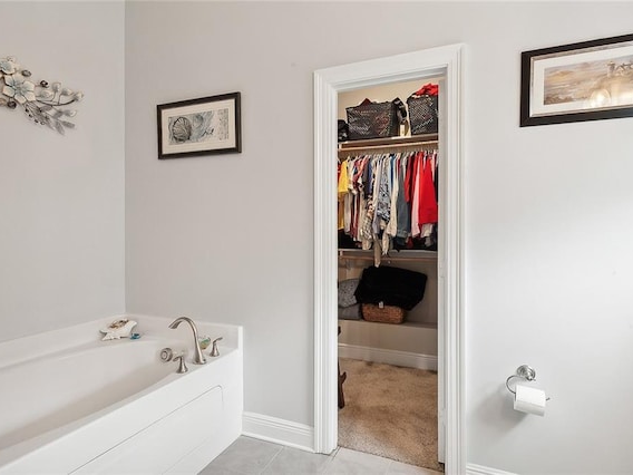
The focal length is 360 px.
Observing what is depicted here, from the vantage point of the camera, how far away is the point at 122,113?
2.43m

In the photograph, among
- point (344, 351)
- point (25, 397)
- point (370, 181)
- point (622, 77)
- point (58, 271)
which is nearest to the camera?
point (622, 77)

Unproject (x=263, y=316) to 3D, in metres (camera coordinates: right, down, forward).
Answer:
(-0.30, 0.45, 2.04)

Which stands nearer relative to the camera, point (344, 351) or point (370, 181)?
point (370, 181)

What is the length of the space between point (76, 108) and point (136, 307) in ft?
4.23

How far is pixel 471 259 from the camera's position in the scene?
5.24 ft

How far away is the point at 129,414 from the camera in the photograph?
4.81 ft

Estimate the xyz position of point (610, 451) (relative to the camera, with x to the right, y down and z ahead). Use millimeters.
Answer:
(1190, 865, 1407)

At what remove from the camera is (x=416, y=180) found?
2.63 meters

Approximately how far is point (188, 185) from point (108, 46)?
1081 millimetres

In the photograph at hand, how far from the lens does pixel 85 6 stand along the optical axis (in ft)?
7.21

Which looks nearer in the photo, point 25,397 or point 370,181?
point 25,397

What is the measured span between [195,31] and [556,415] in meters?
2.76

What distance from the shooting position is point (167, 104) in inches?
89.2

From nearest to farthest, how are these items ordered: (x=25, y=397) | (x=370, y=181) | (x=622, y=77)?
(x=622, y=77) → (x=25, y=397) → (x=370, y=181)

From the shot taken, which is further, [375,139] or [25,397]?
[375,139]

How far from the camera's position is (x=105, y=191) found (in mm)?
2349

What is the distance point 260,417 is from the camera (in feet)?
6.74

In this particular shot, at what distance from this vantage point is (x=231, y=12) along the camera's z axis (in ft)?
6.84

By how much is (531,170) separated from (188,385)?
6.07ft

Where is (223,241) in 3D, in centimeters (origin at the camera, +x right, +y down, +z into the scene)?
(-55, 2, 213)

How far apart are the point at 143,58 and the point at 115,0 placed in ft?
1.39

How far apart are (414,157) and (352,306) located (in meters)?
1.48
